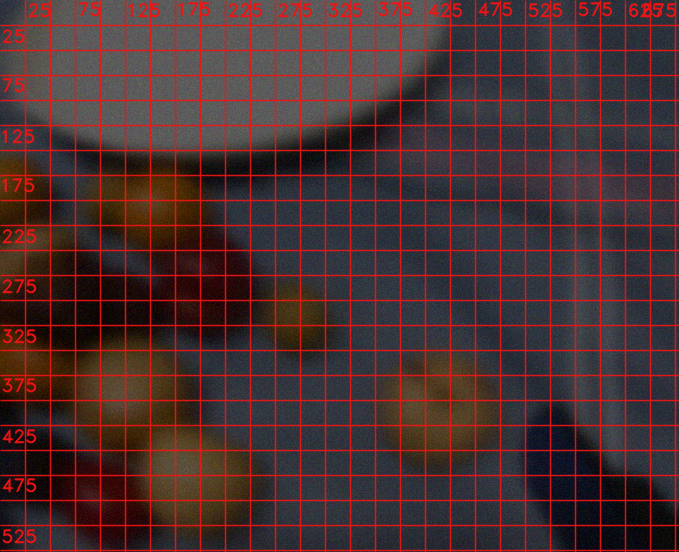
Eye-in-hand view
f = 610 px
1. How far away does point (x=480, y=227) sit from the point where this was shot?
10.5 inches
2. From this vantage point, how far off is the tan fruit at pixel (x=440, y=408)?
7.8 inches
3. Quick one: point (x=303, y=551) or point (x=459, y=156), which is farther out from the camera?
point (x=459, y=156)
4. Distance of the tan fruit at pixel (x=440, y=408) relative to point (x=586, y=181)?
5.8 inches
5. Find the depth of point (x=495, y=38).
13.4 inches
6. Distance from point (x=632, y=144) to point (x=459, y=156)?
3.9 inches
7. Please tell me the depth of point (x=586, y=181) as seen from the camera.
11.0 inches
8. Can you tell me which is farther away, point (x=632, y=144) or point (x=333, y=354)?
point (x=632, y=144)
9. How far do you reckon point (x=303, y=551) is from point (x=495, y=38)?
11.7 inches
